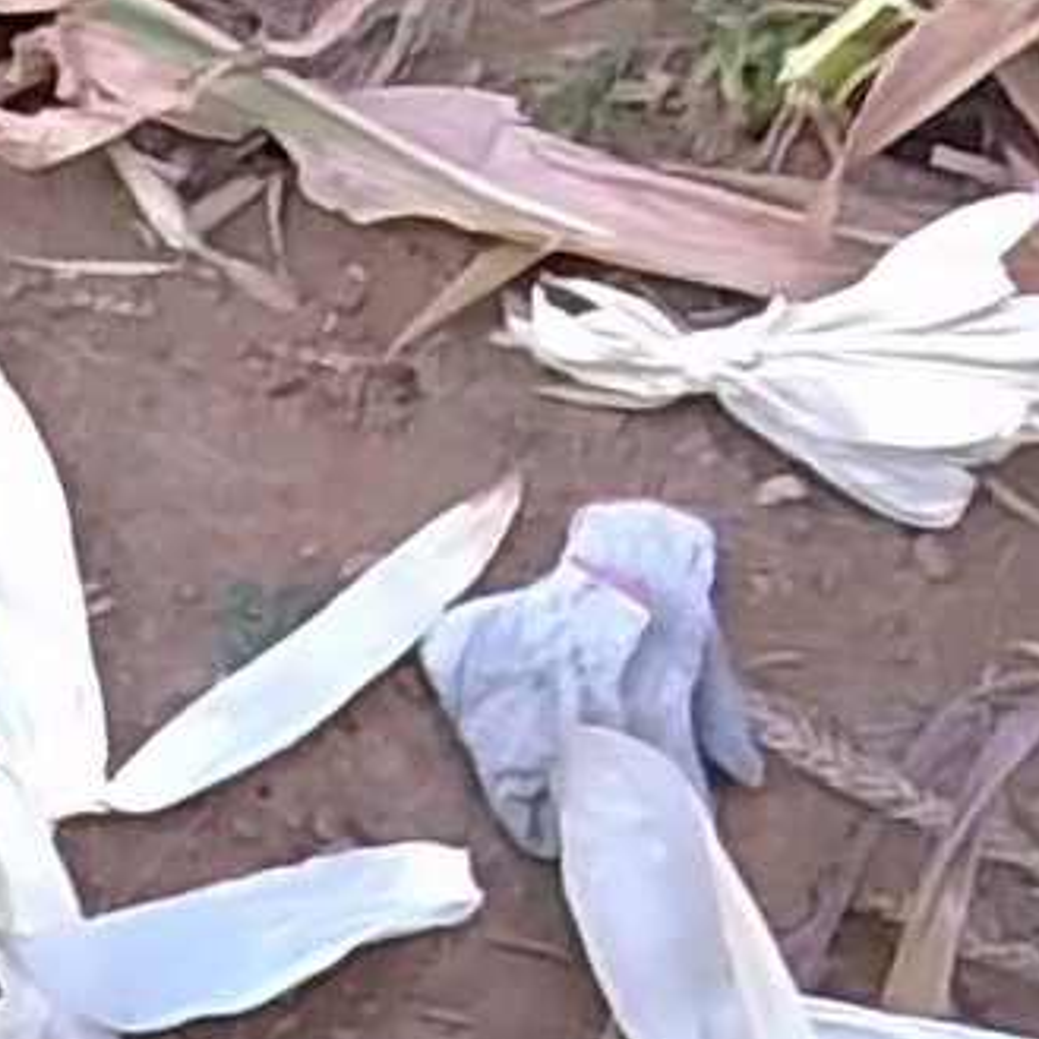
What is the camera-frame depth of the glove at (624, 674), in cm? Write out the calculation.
Edge pixels: (420, 666), (717, 559)
Physical size across the line of sight ≈ 13.2 cm
Apparent size = sqrt((717 - 420)^2 + (666 - 559)^2) = 316 px
Focal length ≈ 2110 px
Distance from the camera = focal length * physical size / apparent size = 2110 * 13.2 / 316 = 88.1 cm
